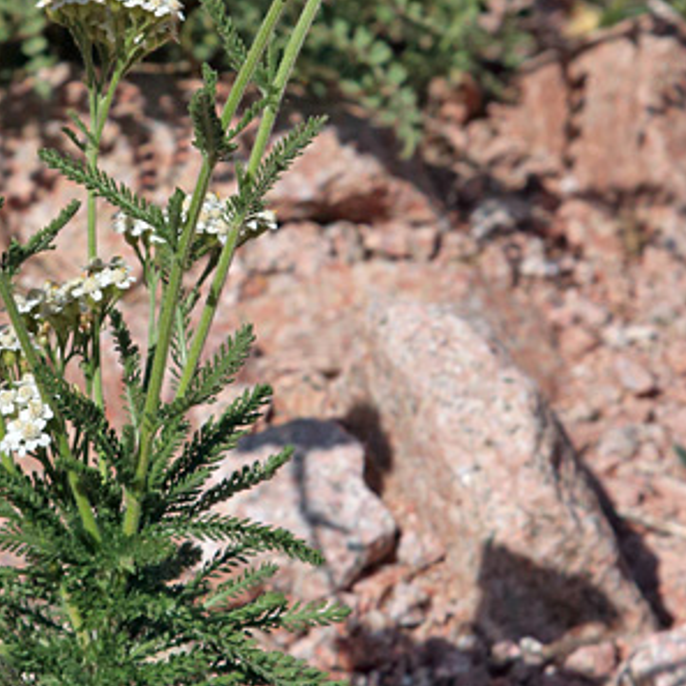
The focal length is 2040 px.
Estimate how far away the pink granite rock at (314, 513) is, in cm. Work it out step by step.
Endpoints: (273, 425), (343, 588)
True size ≈ 29.1 cm
Size in pixels = √((343 − 273)² + (588 − 425)²) = 177 px
Distance = focal length × true size / size in pixels = 2040 × 29.1 / 177 = 335.4 cm
